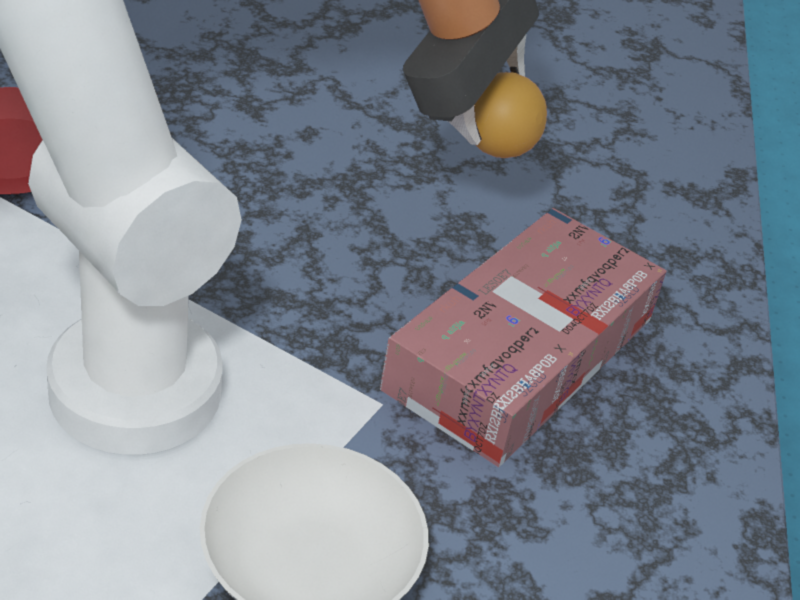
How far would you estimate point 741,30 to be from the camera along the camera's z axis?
1.49 m

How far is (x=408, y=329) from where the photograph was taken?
0.97 metres

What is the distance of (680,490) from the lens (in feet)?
3.15

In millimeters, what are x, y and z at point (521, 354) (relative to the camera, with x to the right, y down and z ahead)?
(88, 39, 963)

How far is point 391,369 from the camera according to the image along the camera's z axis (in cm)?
97.5

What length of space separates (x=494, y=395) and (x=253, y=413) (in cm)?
17.5

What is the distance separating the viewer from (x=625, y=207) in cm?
120.8

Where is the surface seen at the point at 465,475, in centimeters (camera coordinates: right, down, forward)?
(4.6, 12.4, 94.4)

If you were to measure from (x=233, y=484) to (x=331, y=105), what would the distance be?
0.50 metres

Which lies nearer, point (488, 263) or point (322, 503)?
point (322, 503)

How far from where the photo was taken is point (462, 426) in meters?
0.95

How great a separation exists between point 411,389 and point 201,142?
14.16 inches

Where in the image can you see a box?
(521,334)

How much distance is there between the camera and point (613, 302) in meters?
1.02

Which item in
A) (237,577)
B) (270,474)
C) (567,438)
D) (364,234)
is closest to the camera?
(237,577)

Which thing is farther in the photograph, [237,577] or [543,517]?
[543,517]

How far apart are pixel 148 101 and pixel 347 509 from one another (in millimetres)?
308

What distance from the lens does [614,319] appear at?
1006mm
